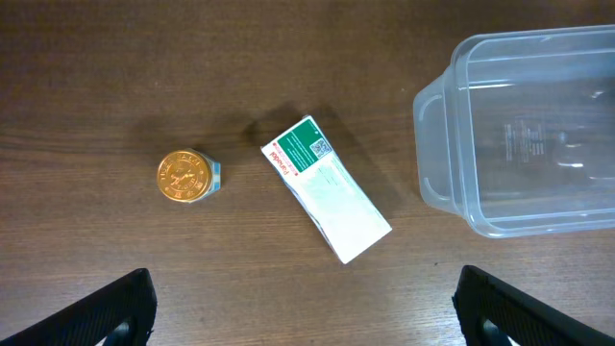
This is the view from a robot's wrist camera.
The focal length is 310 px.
Input: How far forward must the end effector still travel before its fingertips draw level with the small gold-lidded jar located at (188, 169)?
Output: Only counting the approach direction, the small gold-lidded jar located at (188, 169) is forward of the fingertip plane by 13.9 cm.
Input: teleop check: sideways distance from claw to the small gold-lidded jar located at (188, 169)?
Output: Taken left-right from the claw, the small gold-lidded jar located at (188, 169) is located 8.9 cm to the left.
